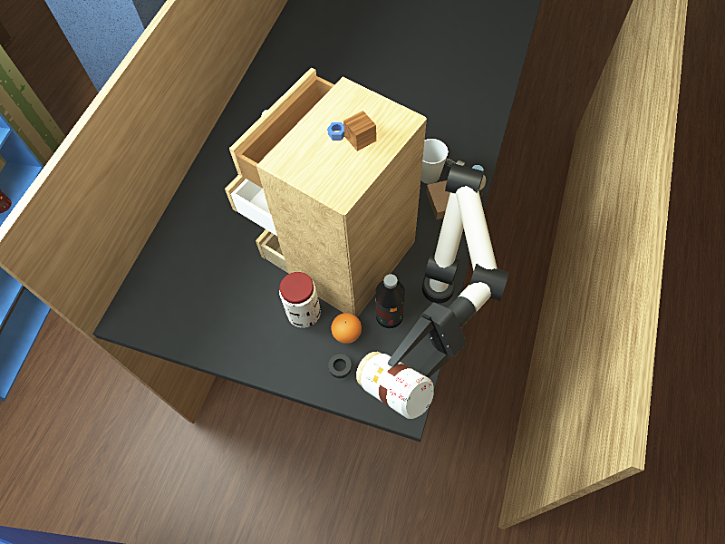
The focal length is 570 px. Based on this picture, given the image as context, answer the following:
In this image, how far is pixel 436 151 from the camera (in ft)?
5.300

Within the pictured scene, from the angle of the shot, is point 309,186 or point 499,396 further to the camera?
point 499,396

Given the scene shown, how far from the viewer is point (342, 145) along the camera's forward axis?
111.4 cm

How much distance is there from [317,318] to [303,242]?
26.0 centimetres

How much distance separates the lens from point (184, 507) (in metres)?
2.103

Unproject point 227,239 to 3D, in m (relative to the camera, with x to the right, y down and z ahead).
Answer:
(-0.371, -0.089, 1.575)

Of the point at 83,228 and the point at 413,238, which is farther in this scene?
the point at 413,238

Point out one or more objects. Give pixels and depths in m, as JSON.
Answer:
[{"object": "jar", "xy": [395, 384], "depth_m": 1.025}, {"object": "block", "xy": [360, 131], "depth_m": 1.071}, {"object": "nut", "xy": [333, 128], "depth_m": 1.125}, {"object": "bottle", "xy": [390, 302], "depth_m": 1.311}]

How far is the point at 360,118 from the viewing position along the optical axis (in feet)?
3.563

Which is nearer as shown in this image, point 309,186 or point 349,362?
point 309,186

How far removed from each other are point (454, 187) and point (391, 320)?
14.47 inches

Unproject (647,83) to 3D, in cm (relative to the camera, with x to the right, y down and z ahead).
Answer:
(79.8, -52.6, 159.8)

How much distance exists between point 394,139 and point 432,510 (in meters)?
1.488

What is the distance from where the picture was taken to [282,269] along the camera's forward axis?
1.525 metres

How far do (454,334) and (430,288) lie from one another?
1.138ft

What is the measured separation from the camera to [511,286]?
8.179 feet

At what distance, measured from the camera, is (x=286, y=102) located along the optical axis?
3.924 ft

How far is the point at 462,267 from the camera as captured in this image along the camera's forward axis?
1513 millimetres
